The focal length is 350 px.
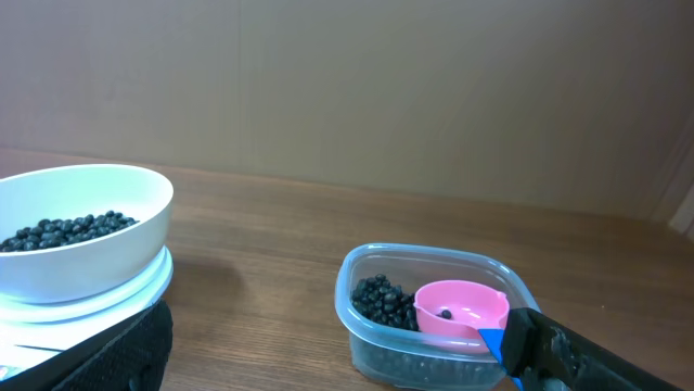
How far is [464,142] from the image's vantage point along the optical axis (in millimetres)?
595

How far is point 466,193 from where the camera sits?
2.079 feet

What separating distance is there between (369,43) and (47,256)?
1.560 ft

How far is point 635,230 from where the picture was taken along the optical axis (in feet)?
1.927

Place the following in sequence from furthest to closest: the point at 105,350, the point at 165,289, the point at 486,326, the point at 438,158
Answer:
1. the point at 438,158
2. the point at 165,289
3. the point at 486,326
4. the point at 105,350

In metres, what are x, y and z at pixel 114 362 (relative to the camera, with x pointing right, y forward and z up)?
(-0.047, 0.072, -0.034)

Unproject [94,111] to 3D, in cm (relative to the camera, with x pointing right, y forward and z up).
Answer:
(-44.4, 62.2, 14.9)

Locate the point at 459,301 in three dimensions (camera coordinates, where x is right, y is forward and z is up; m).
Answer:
(0.106, 0.321, -0.097)

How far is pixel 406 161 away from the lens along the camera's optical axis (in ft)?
2.023

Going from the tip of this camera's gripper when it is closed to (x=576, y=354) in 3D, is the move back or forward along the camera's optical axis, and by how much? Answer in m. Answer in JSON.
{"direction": "back", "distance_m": 0.025}

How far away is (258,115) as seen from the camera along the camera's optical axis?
602 millimetres

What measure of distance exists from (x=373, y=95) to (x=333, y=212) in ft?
0.662

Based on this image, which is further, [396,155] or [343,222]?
[396,155]

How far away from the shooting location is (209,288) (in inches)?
14.55

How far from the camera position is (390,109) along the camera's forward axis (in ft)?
1.906

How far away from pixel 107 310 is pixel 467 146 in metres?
0.541

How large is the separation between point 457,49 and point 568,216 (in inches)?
13.75

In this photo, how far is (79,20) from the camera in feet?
1.830

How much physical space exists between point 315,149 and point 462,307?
386mm

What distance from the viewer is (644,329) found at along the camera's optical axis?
0.374 m

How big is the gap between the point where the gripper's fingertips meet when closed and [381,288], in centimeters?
24.7

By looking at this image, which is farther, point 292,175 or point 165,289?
point 292,175

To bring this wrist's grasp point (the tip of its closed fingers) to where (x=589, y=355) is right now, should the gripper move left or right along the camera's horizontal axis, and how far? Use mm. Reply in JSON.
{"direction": "right", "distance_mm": 48}

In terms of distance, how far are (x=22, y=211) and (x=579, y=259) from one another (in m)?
0.666

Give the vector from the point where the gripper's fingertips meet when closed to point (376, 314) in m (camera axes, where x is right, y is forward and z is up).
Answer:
(0.030, 0.216, -0.071)

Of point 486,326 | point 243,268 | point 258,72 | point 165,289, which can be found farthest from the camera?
point 258,72
